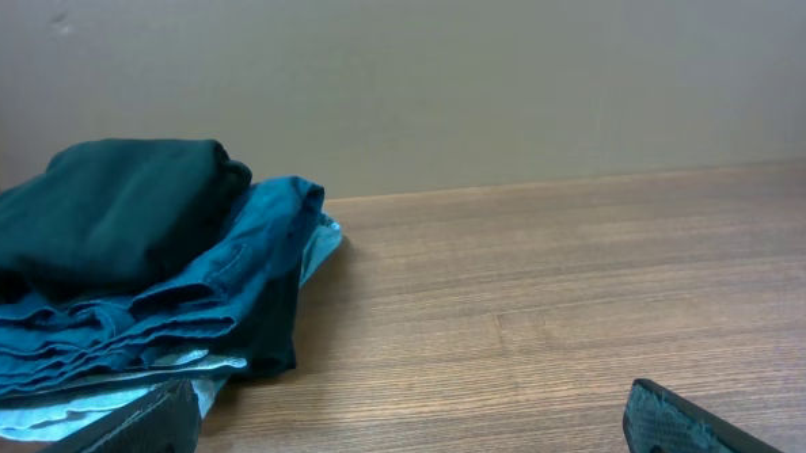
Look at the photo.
| the fabric located at 30,419 position wrt fingertips | left 9 inches; down 6 inches; forward 5 inches |
| end effector lateral offset to the cloth located at 97,229 | left 8 inches |
| the cloth located at 97,229 observed depth | 11 inches |
